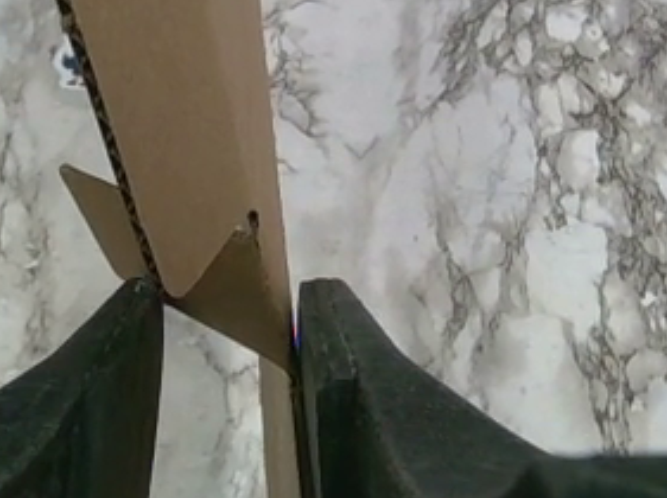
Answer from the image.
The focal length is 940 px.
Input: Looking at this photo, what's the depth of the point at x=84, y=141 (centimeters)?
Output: 48.0
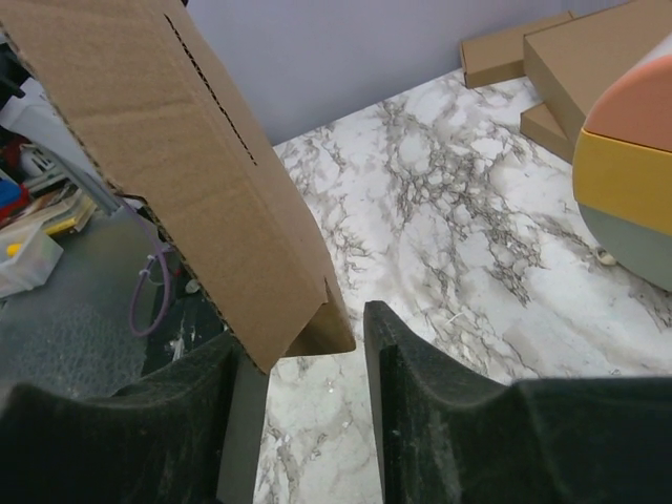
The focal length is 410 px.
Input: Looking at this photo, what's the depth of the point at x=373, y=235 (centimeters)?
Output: 60.3
